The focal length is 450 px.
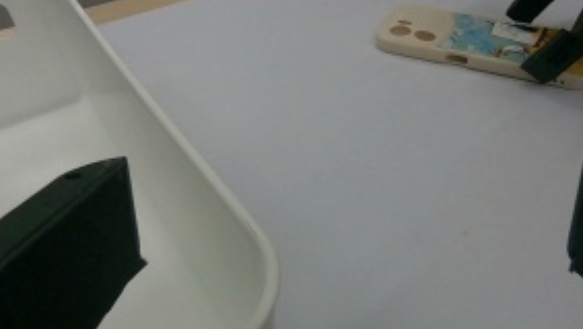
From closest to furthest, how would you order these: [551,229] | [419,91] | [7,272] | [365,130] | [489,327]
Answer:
[7,272]
[489,327]
[551,229]
[365,130]
[419,91]

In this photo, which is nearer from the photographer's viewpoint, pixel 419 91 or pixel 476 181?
pixel 476 181

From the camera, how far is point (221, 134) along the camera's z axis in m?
0.298

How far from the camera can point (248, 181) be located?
266 mm

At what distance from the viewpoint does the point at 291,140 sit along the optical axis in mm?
292

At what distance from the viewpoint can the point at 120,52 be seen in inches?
14.97

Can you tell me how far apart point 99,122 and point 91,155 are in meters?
0.030

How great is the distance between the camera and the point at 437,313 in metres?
0.202

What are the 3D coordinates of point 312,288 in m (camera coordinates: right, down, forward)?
(0.010, 0.059, 0.215)

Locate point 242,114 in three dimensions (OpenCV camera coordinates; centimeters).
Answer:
(-3.4, -3.6, 31.4)

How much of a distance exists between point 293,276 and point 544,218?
0.464 feet

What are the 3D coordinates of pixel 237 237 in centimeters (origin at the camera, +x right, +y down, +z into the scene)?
(-1.5, 2.0, 12.8)

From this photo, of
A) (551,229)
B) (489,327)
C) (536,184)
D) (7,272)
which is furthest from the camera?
(536,184)

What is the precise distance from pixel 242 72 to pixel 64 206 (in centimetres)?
29.2

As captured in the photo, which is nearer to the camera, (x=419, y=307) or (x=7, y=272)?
(x=7, y=272)

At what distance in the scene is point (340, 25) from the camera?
16.09 inches

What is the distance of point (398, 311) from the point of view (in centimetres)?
20.4

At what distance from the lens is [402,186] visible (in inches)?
10.23

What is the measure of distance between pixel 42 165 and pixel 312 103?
6.94 inches

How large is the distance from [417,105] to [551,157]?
0.094 m

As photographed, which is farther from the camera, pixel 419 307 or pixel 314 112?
pixel 314 112

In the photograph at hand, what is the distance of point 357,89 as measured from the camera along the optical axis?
0.333 metres

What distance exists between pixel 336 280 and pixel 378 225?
0.134 ft
